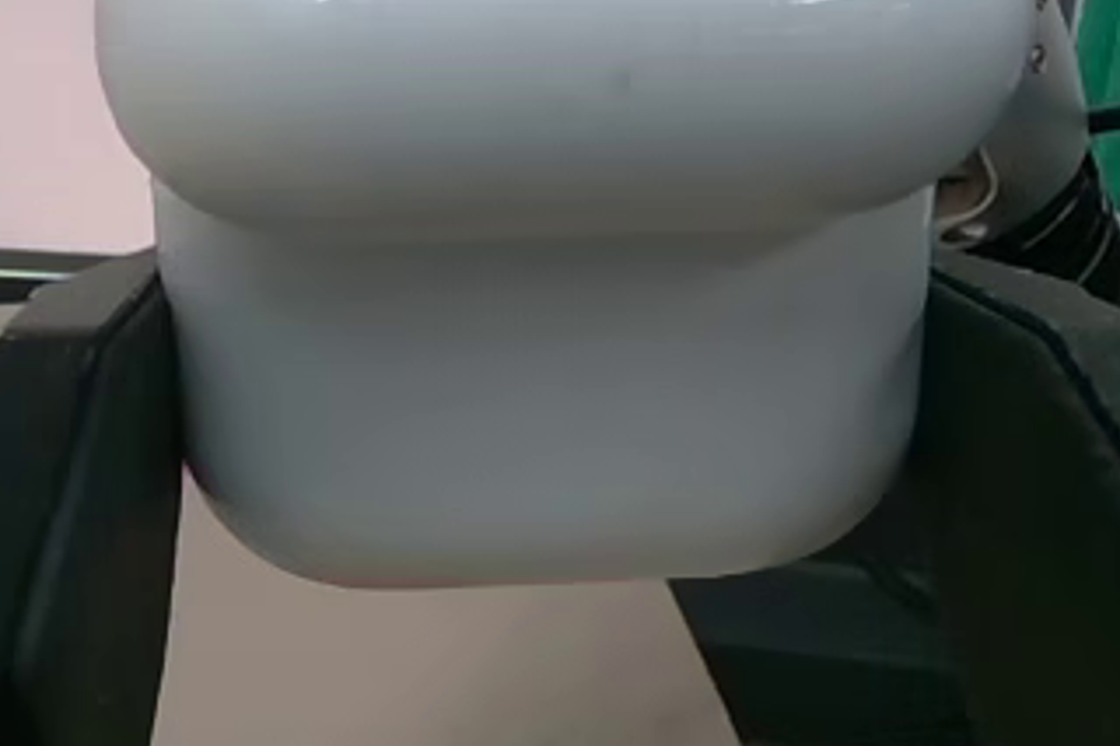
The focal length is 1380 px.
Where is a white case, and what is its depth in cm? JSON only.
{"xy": [565, 194], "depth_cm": 7.4}
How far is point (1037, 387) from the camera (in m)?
0.076
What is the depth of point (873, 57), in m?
0.070
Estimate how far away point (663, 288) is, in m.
0.084
